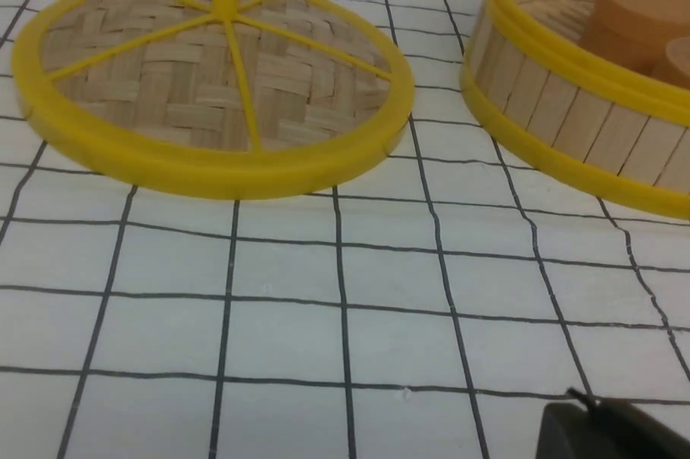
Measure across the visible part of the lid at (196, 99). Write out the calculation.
Physical size ~ 21.4 cm
Opposite edges: (20, 99), (413, 99)
Size in pixels = 413 - 20 = 393 px
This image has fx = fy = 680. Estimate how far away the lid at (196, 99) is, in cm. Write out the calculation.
Depth = focal length * physical size / size in pixels = 680 * 21.4 / 393 = 37.0 cm
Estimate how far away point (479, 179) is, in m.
0.380
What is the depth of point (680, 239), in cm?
36.7
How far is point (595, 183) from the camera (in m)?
0.379
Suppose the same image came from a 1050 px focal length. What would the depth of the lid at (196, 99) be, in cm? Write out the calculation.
Depth = focal length * physical size / size in pixels = 1050 * 21.4 / 393 = 57.2 cm
